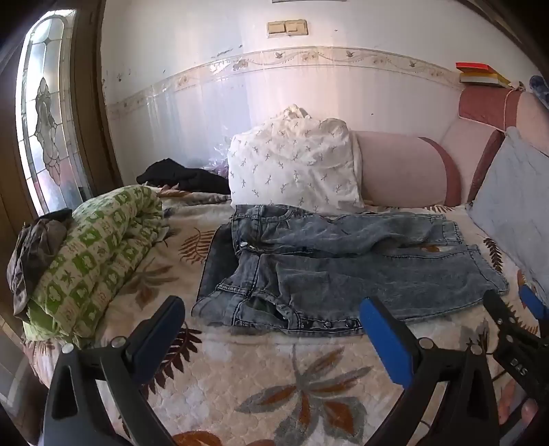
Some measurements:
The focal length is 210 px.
how far past point (323, 281) is point (231, 270), depth-wise
a: 0.032 meters
b: 0.150 meters
c: 0.069 meters
=> c
farther from camera: point (124, 304) than point (121, 216)?
a: No
b: Yes
=> a
Looking at this photo, what's the depth of point (125, 237)?
a: 0.258 meters
b: 0.413 meters
=> b
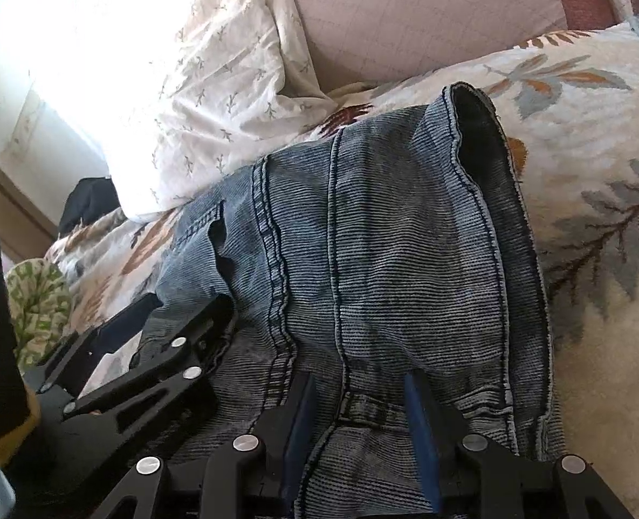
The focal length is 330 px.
how far past point (315, 464) is point (440, 251), depth-wise
(in m)
=> 0.022 meters.
farther from camera: point (364, 41) than point (121, 276)?
a: No
b: Yes
=> a
Looking at this photo, what's the depth of point (305, 361)?
a: 0.125 meters
b: 0.025 meters
c: 0.043 meters
d: 0.073 meters
=> a
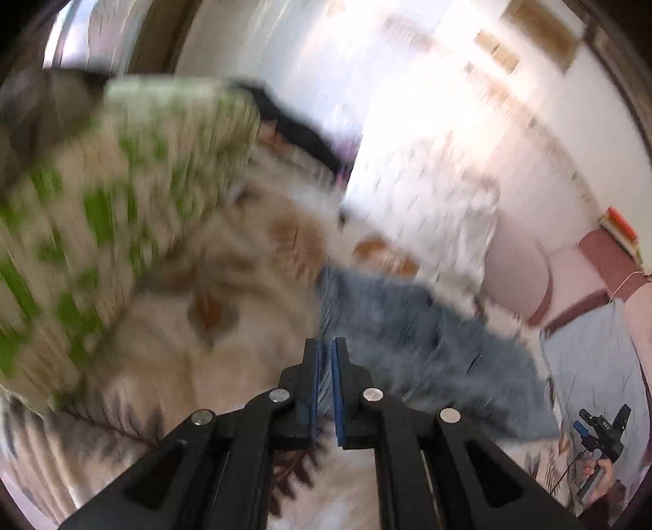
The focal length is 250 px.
how far past point (431, 369) is point (333, 215), depth-wise
a: 0.192 meters
b: 0.137 meters
=> a
farther from camera: point (349, 68) than point (226, 173)?
a: No
b: Yes
=> b
Looking at this photo, what's the depth of point (241, 177)?
a: 0.116 meters
b: 0.398 meters
c: 0.215 meters
d: 0.063 meters
=> b
